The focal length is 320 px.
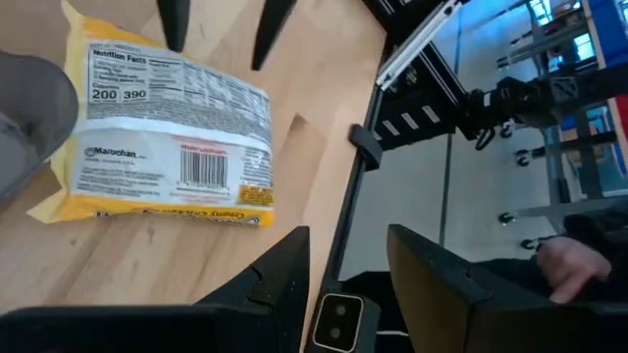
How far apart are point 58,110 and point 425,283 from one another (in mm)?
201

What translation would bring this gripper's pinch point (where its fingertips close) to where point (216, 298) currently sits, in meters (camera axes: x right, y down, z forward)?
(-0.029, 0.003, -0.050)

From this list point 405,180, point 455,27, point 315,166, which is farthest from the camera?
point 455,27

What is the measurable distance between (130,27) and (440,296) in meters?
0.257

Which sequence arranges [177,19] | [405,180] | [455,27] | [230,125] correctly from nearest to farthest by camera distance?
[177,19]
[230,125]
[405,180]
[455,27]

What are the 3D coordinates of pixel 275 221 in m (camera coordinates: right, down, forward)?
(-0.035, 0.035, 0.272)

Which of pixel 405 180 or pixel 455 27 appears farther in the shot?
pixel 455 27

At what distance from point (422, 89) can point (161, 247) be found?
0.488 m

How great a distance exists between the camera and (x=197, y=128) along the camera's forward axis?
0.201 metres

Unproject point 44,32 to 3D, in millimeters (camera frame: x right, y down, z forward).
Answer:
(-161, -87, 187)

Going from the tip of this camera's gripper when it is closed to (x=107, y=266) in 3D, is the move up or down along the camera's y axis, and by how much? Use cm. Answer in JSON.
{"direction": "down", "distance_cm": 3.1}

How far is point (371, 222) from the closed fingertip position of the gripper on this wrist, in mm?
1675

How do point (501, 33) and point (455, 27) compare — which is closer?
point (455, 27)

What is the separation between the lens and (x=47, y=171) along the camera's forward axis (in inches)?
6.83

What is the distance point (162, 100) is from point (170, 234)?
87 millimetres

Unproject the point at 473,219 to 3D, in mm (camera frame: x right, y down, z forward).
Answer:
(1341, 334, 2707)

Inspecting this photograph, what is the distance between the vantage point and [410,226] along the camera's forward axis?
2.007 meters

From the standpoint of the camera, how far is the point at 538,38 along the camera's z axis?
4.125 meters

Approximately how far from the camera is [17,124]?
0.540 feet

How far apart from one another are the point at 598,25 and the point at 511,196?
209.9 centimetres

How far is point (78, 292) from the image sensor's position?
0.564 ft

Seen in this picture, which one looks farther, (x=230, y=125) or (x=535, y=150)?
(x=535, y=150)

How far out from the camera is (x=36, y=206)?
0.500 ft

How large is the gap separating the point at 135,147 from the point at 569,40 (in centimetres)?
505.3

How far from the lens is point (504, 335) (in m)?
0.049

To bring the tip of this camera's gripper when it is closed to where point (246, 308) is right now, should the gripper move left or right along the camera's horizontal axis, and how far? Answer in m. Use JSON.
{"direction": "left", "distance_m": 0.023}

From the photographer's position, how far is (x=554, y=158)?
137.22 inches
